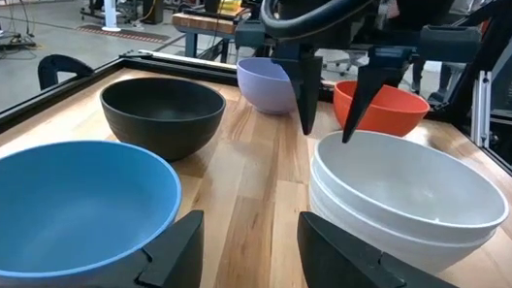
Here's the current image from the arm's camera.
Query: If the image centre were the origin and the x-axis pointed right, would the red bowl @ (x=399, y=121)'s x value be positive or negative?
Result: positive
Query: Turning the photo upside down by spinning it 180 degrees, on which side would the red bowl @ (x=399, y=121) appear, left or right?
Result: left
